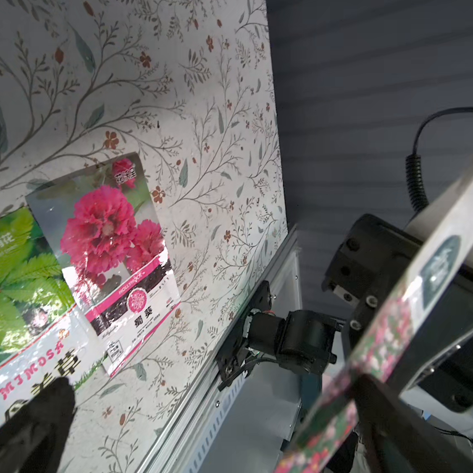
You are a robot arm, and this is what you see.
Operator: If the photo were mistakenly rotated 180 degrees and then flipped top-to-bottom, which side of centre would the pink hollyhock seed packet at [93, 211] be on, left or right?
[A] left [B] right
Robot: B
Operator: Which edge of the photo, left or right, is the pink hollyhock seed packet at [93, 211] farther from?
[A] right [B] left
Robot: A
